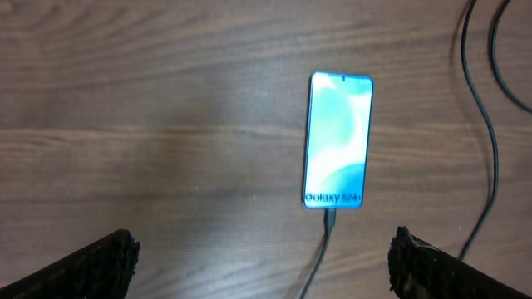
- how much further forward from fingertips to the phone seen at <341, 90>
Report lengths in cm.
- About 23.7 centimetres
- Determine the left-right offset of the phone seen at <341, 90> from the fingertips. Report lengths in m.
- Right by 0.086 metres
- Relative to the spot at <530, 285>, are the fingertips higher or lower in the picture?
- Higher
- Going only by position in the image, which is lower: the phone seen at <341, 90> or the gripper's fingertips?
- The gripper's fingertips
